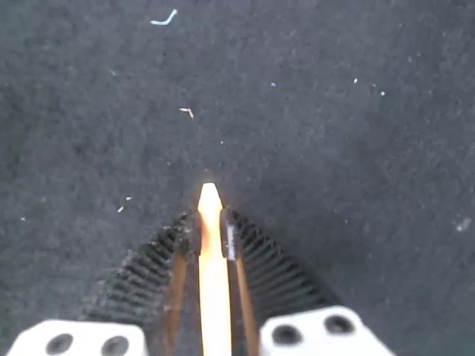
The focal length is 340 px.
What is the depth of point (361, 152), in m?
0.12
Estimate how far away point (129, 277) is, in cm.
9.5
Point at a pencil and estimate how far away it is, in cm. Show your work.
Position in the image: (211, 199)
Edge pixels: (198, 270), (227, 268)
Size in the image = sqrt((227 - 198)^2 + (270 - 268)^2) = 29 px
Physical size: about 1.1 cm
Distance = focal length * physical size / size in the image = 340 * 1.1 / 29 = 12.9 cm
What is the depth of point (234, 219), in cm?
11.9
